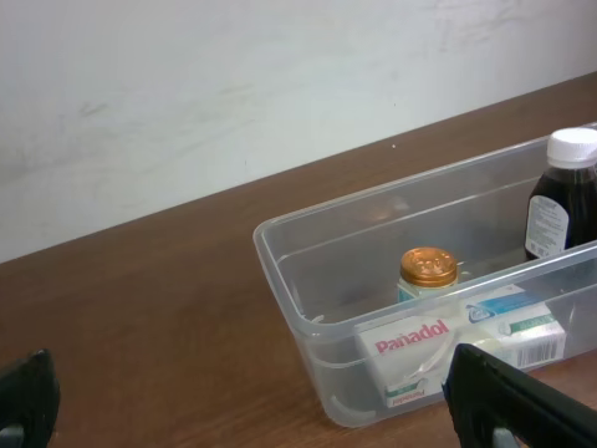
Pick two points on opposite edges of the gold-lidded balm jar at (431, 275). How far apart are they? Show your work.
Actual size ≈ 3.8 cm
Opposite edges: (401, 275), (457, 275)
Apparent size = 457 - 401 = 56 px
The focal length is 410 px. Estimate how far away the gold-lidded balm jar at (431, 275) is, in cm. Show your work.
Depth = focal length * actual size / apparent size = 410 * 3.8 / 56 = 27.8 cm
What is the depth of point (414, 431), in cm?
24.8
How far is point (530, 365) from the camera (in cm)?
26.4
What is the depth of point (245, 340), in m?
0.347
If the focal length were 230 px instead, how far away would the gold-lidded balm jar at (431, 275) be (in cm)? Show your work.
Depth = focal length * actual size / apparent size = 230 * 3.8 / 56 = 15.6 cm
